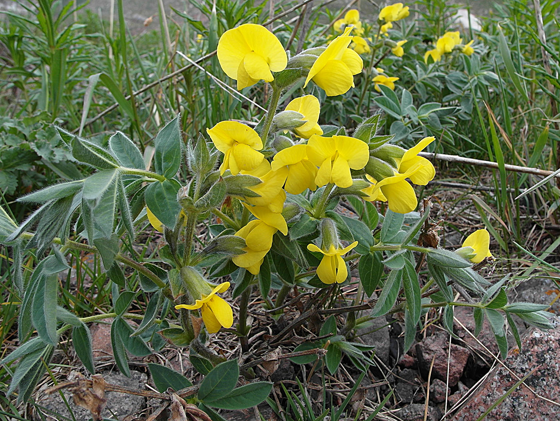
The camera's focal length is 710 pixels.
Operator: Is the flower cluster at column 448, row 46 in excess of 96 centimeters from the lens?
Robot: no
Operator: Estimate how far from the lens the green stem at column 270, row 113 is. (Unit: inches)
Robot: 10.7 inches
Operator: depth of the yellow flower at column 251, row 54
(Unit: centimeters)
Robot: 26.5 centimeters
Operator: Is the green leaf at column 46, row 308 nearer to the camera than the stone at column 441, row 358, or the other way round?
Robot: the green leaf
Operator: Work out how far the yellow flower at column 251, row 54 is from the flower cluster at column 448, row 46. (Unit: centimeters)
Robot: 33.8 centimeters
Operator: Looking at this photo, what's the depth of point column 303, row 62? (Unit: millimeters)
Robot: 271 millimeters
